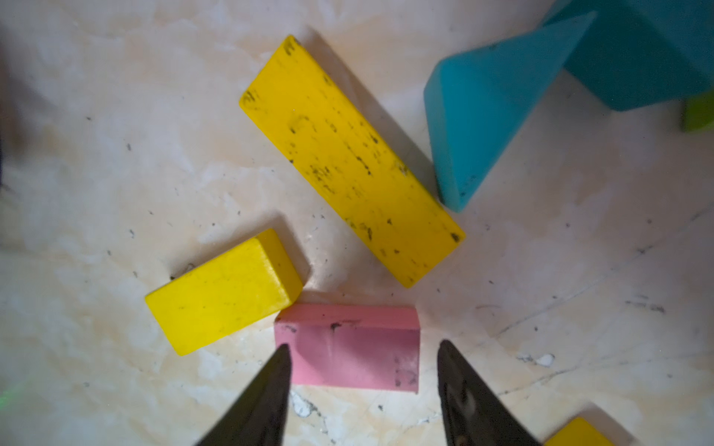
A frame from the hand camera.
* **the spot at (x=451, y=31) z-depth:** 4 in
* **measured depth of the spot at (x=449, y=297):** 4 in
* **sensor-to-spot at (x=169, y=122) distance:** 4 in
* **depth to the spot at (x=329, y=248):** 4 in
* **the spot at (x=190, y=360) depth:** 5 in
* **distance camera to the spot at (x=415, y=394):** 5 in
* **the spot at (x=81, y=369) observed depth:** 5 in
